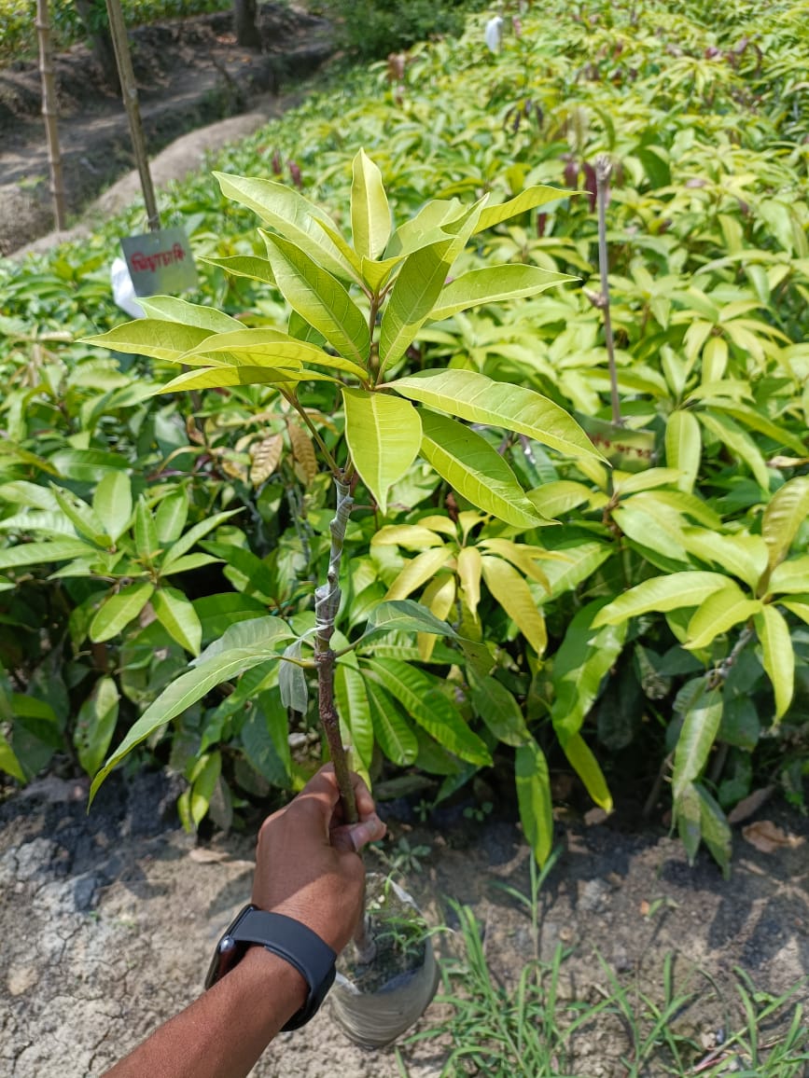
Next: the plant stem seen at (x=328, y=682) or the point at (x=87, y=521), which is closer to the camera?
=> the plant stem seen at (x=328, y=682)
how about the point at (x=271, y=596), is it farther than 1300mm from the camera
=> no
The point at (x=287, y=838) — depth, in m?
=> 0.734m
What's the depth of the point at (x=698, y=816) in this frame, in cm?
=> 95.4cm
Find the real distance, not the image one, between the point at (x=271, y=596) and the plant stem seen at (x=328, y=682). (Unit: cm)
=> 30.4cm
